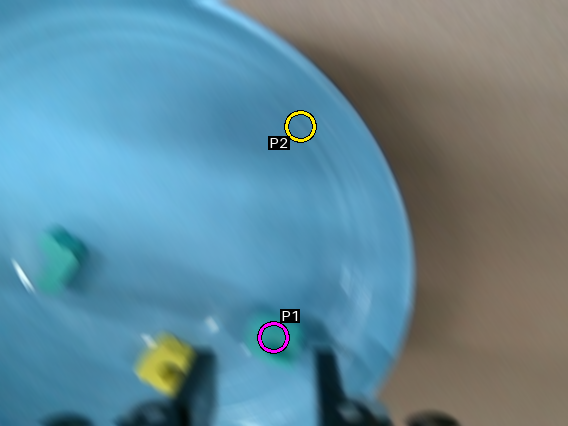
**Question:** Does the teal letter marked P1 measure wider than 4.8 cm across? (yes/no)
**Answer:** No.

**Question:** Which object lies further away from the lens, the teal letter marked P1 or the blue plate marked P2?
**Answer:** The teal letter is further away.

